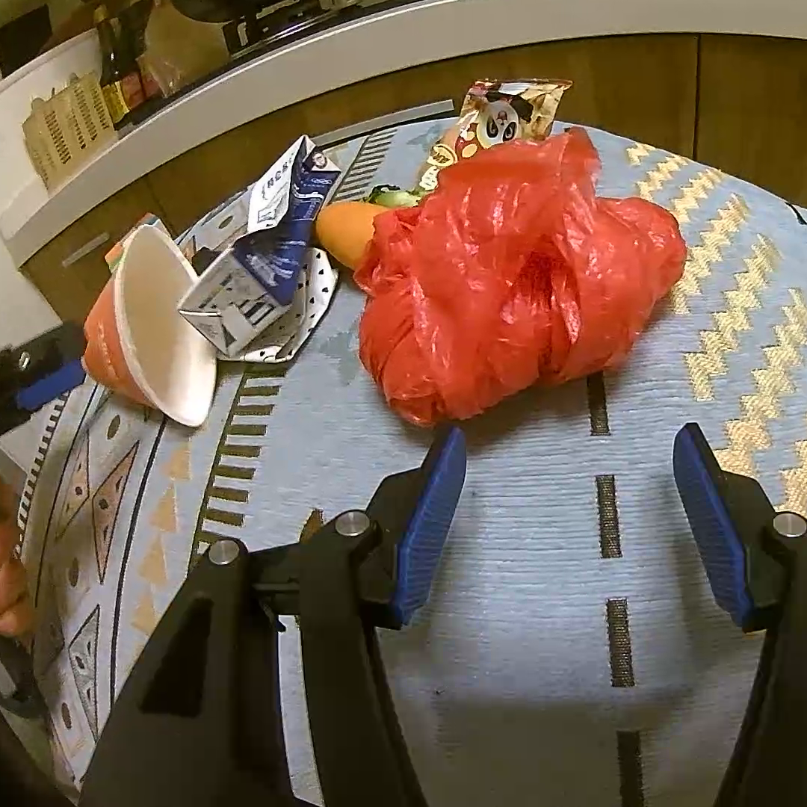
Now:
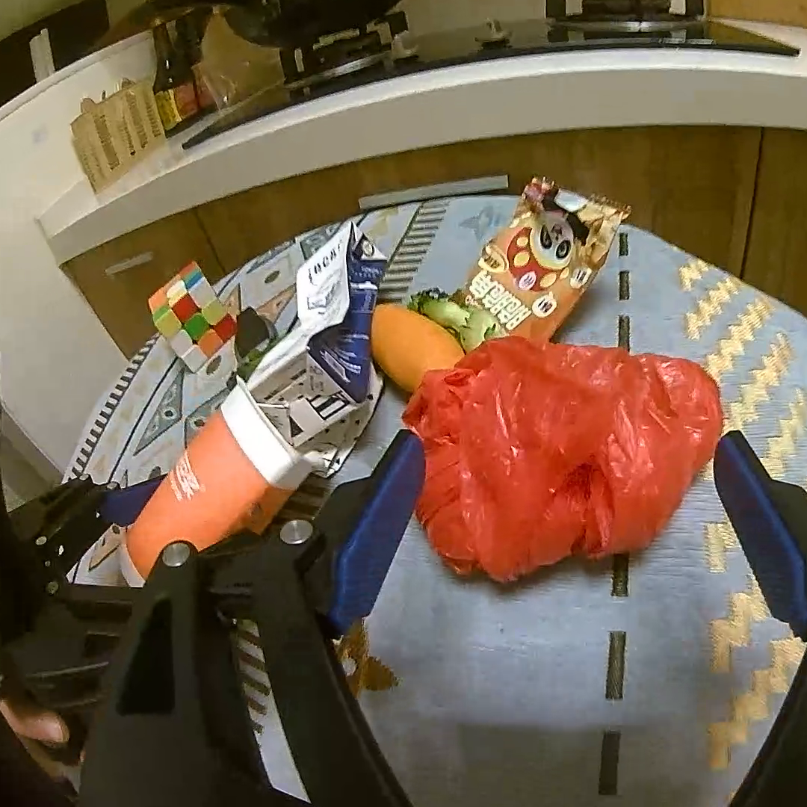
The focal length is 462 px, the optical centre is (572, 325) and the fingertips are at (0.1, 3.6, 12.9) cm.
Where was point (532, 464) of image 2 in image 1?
[487, 256]
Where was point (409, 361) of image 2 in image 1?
[362, 241]
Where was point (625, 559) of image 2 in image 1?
[600, 389]
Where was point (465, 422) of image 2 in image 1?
[416, 244]
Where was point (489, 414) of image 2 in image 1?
[440, 226]
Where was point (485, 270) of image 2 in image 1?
[434, 166]
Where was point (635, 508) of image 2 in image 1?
[603, 298]
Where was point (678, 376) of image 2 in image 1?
[633, 212]
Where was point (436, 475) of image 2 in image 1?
[387, 313]
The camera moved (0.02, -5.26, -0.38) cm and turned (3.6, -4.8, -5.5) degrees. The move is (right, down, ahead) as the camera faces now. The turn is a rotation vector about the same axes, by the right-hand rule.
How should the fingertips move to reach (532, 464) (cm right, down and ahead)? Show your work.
Same point in image 1: (487, 256)
Lens distortion: small
Without the rotation = (487, 256) rotated by (-3.6, 4.8, 5.5) degrees = (532, 280)
Shift in y = 280 - 464 = -184 px
Pixels from centre = 280 - 325 = -45 px
Depth = (focal length * move down - pixels from centre * move ahead) / shift = (462 * (-5.26) - (-45) * (-0.38)) / (-184) = (-2430.12 - 17.1) / (-184) = -2447.22 / (-184) = 13.3 cm
Right of the camera = (x - centre x) * depth / focal length = (532 - 572) * 13.3 / 462 = -1.2 cm
Down from the camera = (y - centre y) * depth / focal length = (464 - 325) * 13.3 / 462 = 4.0 cm
Offset = (right, down, depth) - fingertips = (-1.2, 4.0, 13.3) - (0.1, 3.6, 12.9) = (-1.3, 0.4, 0.4) cm
Would closing now pinch that exact spot? yes
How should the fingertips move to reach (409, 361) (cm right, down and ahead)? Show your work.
Same point in image 1: (362, 241)
Lens distortion: too large to triangulate
Depth ≈ 21.2 cm
Right of the camera ≈ -7.8 cm
Down from the camera ≈ 1.7 cm
Offset = (right, down, depth) - fingertips = (-7.8, 1.7, 21.2) - (0.1, 3.6, 12.9) = (-7.9, -1.9, 8.3) cm
Would closing now pinch that exact spot? no
